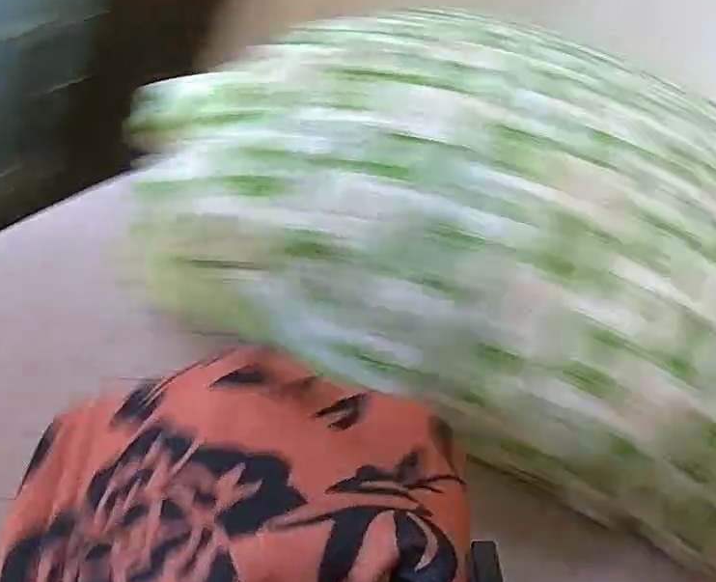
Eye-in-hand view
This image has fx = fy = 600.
Need to know if the point at 2,123 is further from the camera than the point at 8,469. (yes/no)
yes
Would you say the point at 434,17 or the point at 551,5 is farther from the camera?
the point at 551,5
Work out how far the point at 597,28 is from the camera's viewpoint. Round it. Don't use digits.
sixty-three centimetres
Give the depth of the point at 443,345 relative to the camera. Round it. Don't use digits.
twenty-eight centimetres
For this image, determine the depth of the point at 38,328. Round it. Don't use digits.
twenty-seven centimetres
